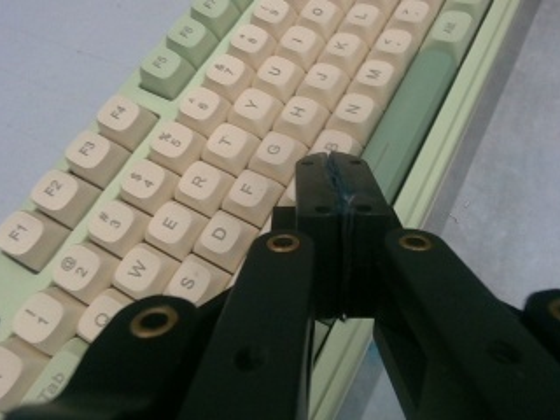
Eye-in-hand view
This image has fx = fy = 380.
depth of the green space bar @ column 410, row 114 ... 0.139 m
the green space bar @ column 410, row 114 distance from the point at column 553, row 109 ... 0.075 m
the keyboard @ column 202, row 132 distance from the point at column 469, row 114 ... 0.108 m
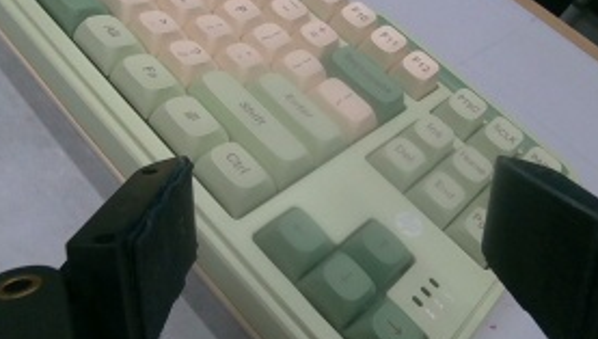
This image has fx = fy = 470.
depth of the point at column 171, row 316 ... 0.140 m
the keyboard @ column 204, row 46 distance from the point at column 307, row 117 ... 0.051 m
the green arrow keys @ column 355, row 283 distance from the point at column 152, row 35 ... 0.115 m
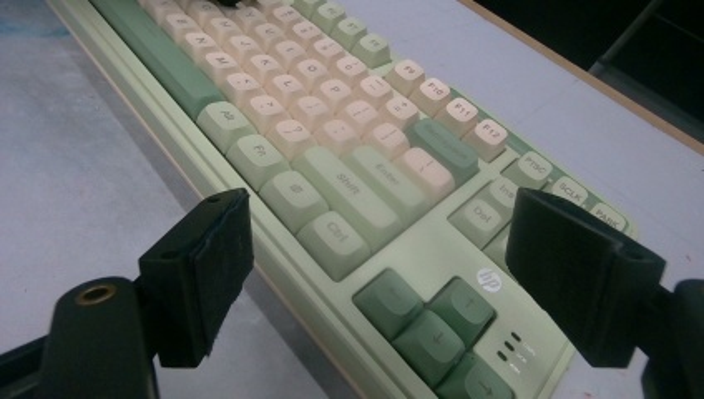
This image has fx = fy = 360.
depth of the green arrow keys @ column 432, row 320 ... 0.117 m
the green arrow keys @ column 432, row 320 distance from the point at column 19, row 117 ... 0.193 m
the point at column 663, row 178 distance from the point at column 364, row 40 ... 0.258 m
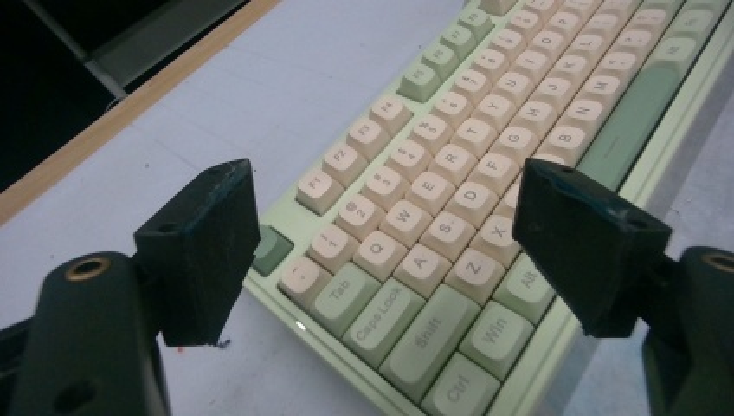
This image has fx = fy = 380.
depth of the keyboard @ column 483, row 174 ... 0.167 m
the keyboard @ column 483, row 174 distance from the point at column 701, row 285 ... 0.107 m
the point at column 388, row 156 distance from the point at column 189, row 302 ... 0.124 m
